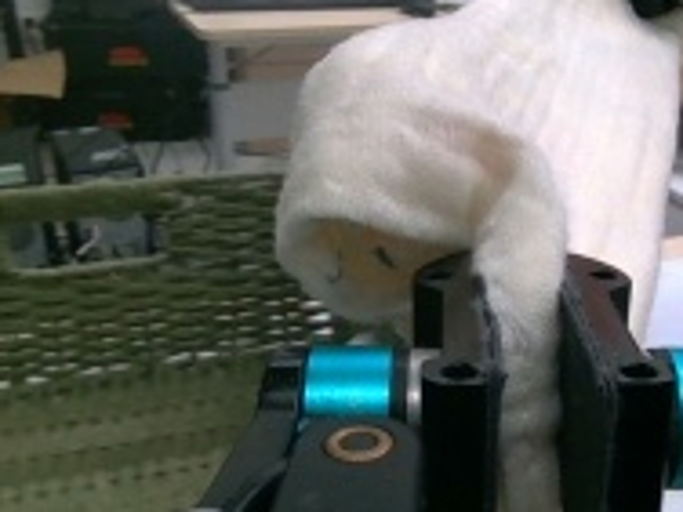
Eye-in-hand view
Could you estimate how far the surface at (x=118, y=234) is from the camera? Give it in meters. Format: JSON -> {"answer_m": 1.778}
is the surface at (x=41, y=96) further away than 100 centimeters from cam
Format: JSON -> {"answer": true}
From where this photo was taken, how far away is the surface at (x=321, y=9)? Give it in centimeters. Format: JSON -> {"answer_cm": 172.8}
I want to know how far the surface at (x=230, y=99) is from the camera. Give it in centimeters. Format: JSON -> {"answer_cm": 197.2}
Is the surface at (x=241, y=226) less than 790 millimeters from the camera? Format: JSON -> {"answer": true}
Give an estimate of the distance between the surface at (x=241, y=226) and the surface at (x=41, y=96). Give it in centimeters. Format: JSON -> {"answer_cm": 224.9}
